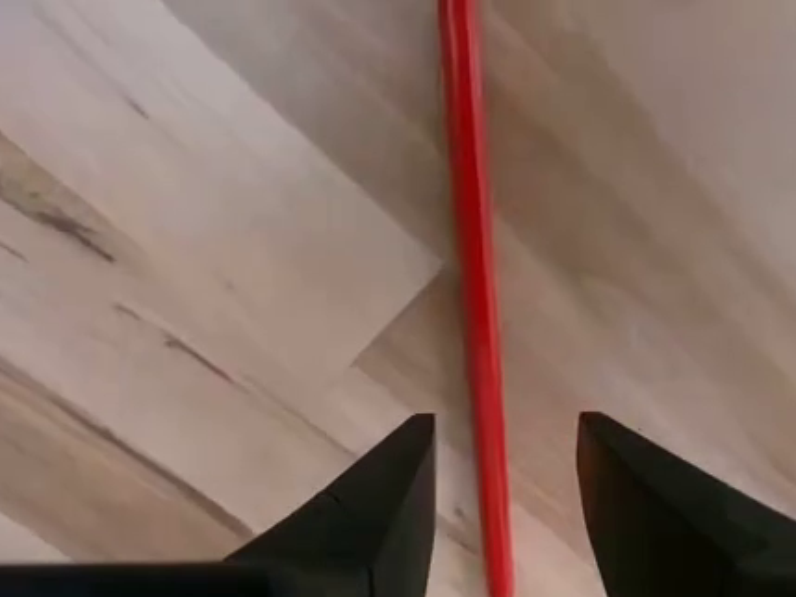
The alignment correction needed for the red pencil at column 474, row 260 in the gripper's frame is zero inches to the left and one inch up.
